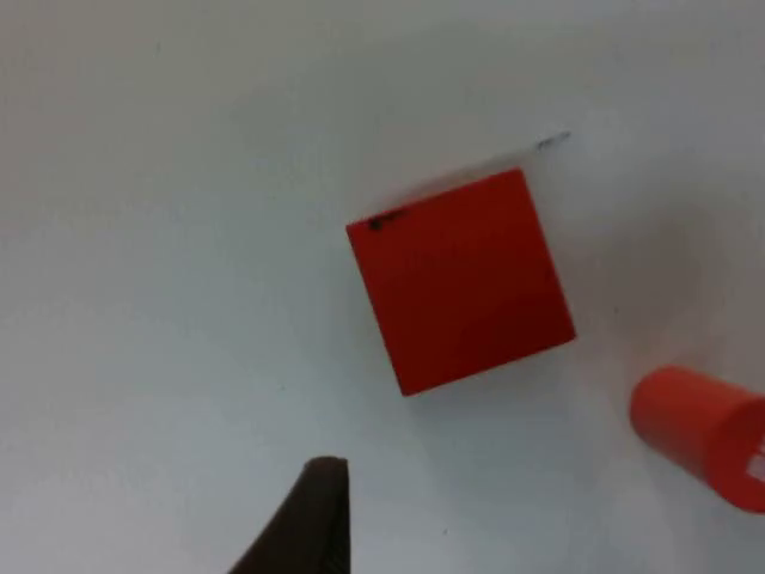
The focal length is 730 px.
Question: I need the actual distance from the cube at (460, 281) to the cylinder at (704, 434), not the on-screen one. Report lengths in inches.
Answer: My estimate is 2.9in.

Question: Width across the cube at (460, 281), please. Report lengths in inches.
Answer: 1.9in or so.

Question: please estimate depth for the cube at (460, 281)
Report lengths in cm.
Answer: Close to 19.3cm.

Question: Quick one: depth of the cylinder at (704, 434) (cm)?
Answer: Approximately 18.7cm.

